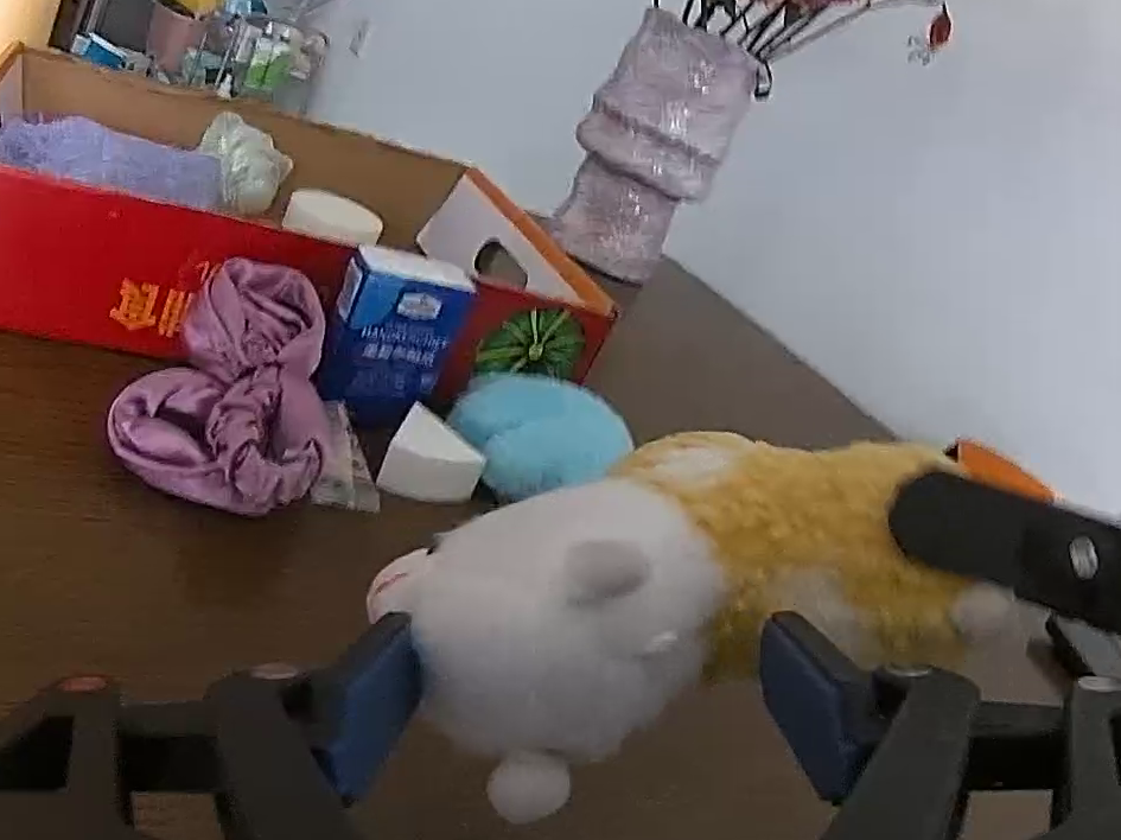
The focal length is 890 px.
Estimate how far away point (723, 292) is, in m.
0.991
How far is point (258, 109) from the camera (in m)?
0.508
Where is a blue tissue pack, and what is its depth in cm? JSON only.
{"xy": [392, 337], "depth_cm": 35.8}
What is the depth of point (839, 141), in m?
0.884
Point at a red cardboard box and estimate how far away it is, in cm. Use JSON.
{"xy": [48, 248], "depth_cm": 29.2}
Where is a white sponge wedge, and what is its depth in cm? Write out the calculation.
Pixel: (427, 468)
Edges: (414, 501), (451, 428)
Size in the image = sqrt((451 - 414)^2 + (501 - 428)^2) = 82 px
Physical size: about 3.5 cm
Depth = focal length * physical size / size in the image = 890 * 3.5 / 82 = 38.0 cm
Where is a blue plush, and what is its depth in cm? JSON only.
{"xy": [540, 432], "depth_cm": 38.4}
